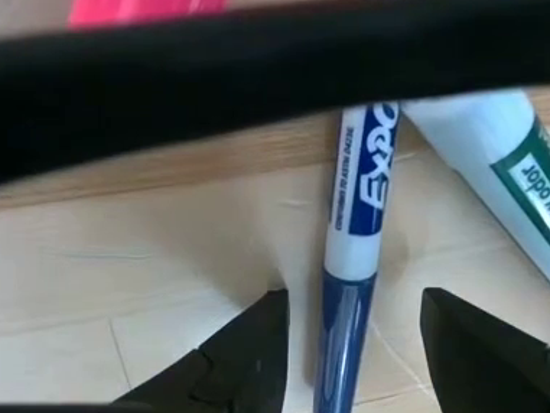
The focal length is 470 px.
distance from the blue marker seen at (348, 256) to the point at (394, 272) is roughly 0.8 inches
Along the viewing axis, the point at (549, 175) lies beyond the point at (523, 389) by 1.0 inches.
Looking through the camera, the point at (75, 384) is about 3.9 inches away.
A string stretched from the point at (415, 379) to the point at (529, 197) would measure 2.4 inches.
Measured from the camera, the blue marker seen at (348, 256) is 3.5 inches away.
